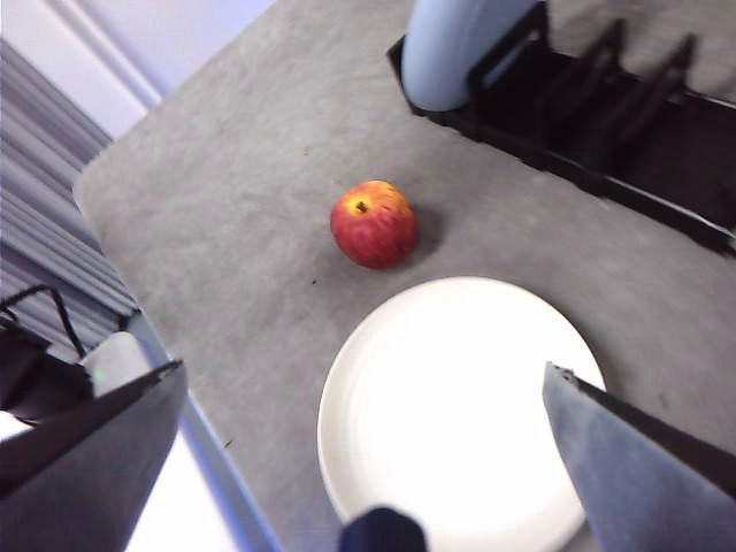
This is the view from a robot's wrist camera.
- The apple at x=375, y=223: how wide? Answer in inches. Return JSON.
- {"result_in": 3.1}
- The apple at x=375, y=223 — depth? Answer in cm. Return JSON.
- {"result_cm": 42.3}
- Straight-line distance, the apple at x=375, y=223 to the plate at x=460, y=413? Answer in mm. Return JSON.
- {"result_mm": 162}
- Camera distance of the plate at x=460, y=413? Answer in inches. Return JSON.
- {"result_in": 14.8}
